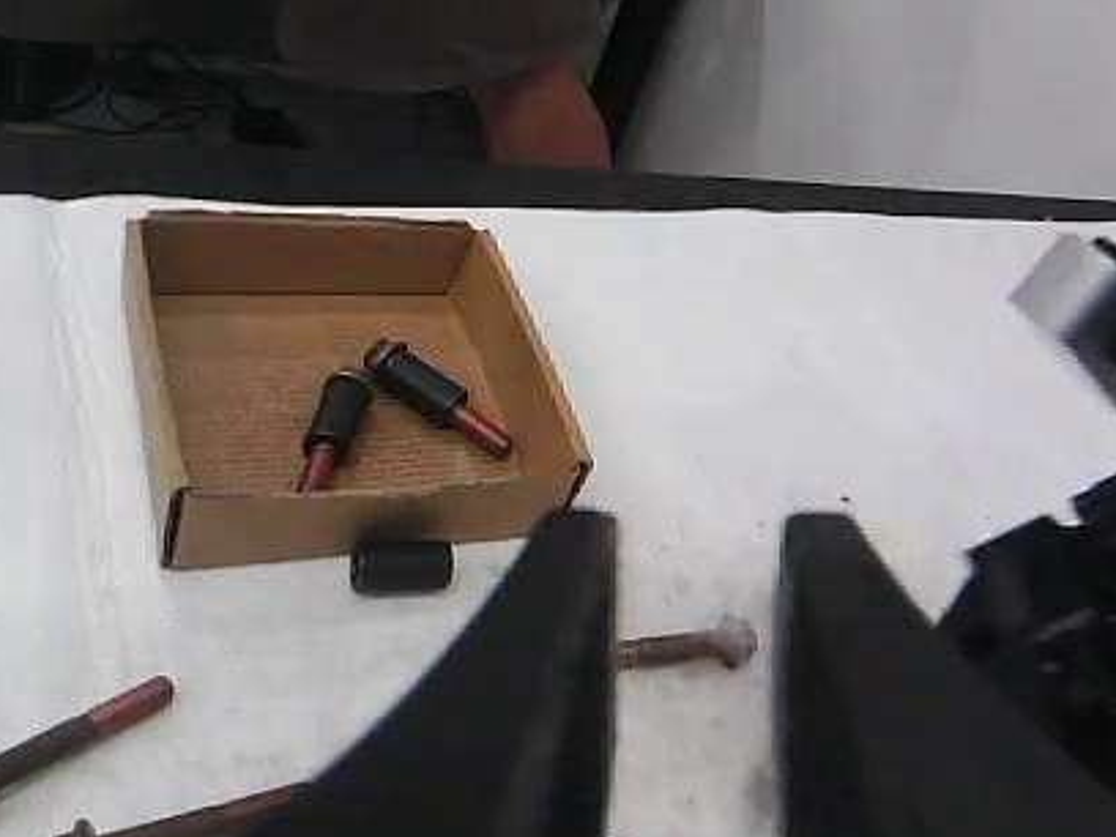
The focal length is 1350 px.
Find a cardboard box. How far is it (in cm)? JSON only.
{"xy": [250, 307], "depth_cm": 58.1}
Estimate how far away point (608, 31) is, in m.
1.578
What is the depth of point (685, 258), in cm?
73.1
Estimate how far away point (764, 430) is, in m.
0.634
